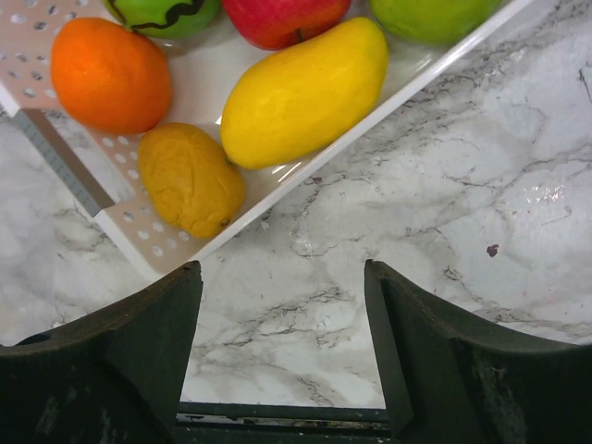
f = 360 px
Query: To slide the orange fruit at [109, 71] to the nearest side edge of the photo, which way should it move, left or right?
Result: Left
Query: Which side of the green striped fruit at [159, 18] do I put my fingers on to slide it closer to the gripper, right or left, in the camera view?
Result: Left
